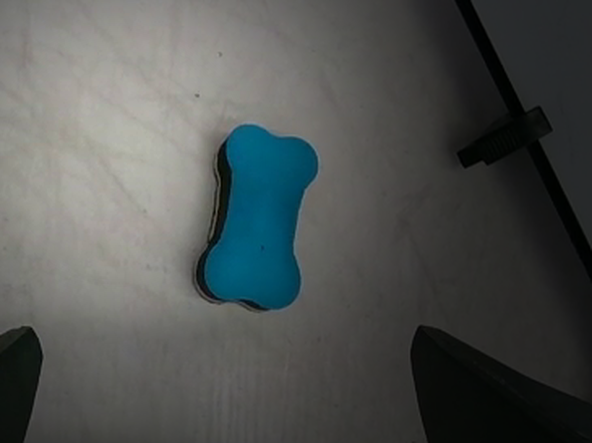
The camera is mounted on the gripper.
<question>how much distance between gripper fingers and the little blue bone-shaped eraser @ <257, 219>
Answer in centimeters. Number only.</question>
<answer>10.9</answer>
